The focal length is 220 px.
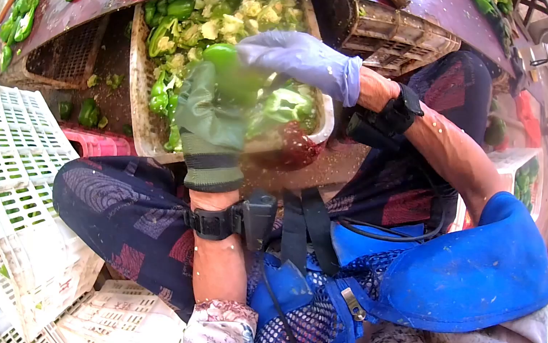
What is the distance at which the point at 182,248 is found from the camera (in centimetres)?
26.1

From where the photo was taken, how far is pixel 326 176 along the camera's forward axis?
656 mm

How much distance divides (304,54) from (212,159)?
0.141m

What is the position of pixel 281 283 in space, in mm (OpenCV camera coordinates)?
(11, 136, 246)

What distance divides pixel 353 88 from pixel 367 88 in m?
0.016

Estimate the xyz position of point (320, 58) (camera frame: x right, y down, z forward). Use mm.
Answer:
(46, -109, 193)

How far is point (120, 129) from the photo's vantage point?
0.624 meters

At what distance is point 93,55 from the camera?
0.558 meters

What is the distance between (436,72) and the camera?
27.3cm

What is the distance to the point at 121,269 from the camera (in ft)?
0.725

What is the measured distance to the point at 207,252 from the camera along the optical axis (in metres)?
0.232

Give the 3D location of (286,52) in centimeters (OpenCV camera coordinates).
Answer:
(1.4, -11.9, 20.0)

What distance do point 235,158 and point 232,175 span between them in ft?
0.063

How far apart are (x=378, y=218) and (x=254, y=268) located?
0.183 meters

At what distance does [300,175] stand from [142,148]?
0.436 metres

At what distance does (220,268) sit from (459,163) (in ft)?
0.989

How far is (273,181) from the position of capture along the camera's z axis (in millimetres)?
644

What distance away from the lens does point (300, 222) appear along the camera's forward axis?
0.295m
